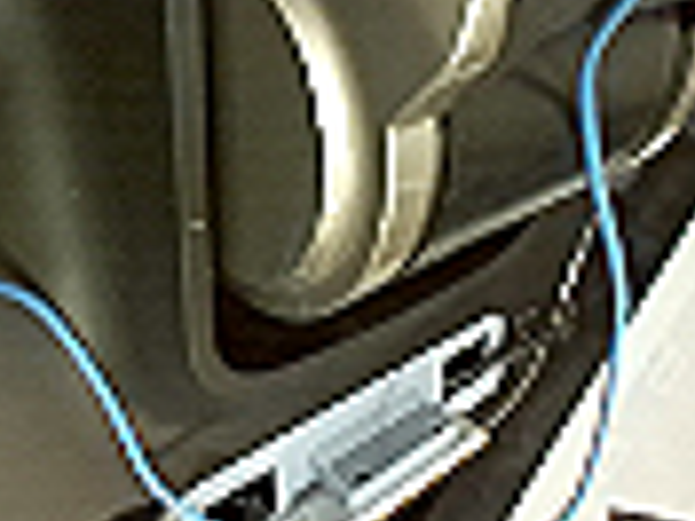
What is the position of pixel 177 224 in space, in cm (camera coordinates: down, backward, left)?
(-1.1, -20.5, 5.0)

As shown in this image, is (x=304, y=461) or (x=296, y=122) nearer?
(x=296, y=122)

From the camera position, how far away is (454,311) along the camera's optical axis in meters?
0.380

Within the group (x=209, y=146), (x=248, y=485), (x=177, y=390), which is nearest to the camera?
(x=209, y=146)

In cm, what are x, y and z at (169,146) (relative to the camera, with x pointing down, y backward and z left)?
(-3.2, -19.3, 4.9)

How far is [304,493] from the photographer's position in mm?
332

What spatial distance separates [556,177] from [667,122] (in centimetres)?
6.4

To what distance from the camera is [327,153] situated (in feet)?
0.565

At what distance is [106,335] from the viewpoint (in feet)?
0.763

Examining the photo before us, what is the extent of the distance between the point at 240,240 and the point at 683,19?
0.531 feet

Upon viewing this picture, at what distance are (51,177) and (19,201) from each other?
12 millimetres

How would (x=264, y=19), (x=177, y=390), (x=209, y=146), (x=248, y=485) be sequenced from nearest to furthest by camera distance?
(x=264, y=19) < (x=209, y=146) < (x=177, y=390) < (x=248, y=485)

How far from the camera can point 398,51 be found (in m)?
0.160

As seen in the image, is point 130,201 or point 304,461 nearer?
point 130,201

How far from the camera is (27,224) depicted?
205 mm

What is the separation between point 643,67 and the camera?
0.769 feet

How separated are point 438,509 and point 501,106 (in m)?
0.858

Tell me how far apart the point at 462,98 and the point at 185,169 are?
7.7 centimetres

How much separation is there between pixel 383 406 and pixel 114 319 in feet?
0.545

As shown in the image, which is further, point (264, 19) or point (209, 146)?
point (209, 146)

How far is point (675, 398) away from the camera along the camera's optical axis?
2.886ft

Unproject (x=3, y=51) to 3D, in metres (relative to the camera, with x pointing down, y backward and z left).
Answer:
(-0.058, -0.186, 0.095)

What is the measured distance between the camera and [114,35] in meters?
0.184
